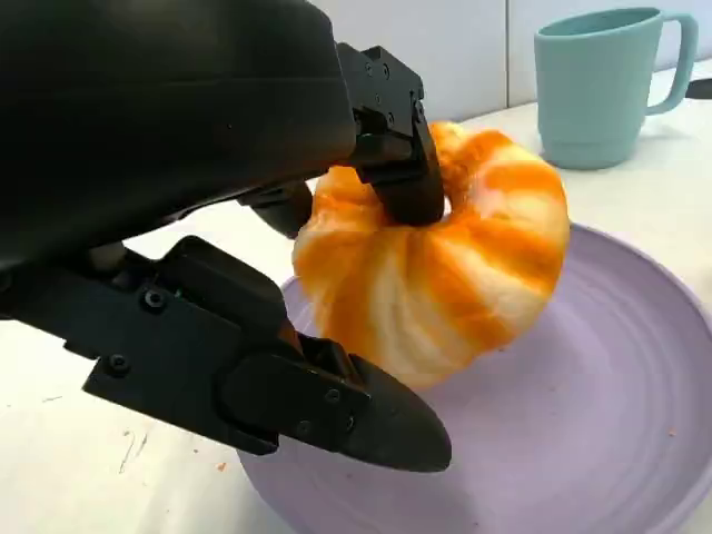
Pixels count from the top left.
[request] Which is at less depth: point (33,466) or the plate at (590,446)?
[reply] the plate at (590,446)
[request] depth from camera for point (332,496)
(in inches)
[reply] 6.2 in
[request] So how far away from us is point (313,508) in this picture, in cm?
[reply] 14.9 cm
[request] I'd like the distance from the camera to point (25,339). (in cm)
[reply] 30.9 cm
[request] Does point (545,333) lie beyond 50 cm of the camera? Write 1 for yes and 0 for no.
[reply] 0
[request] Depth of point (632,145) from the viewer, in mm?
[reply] 319 mm
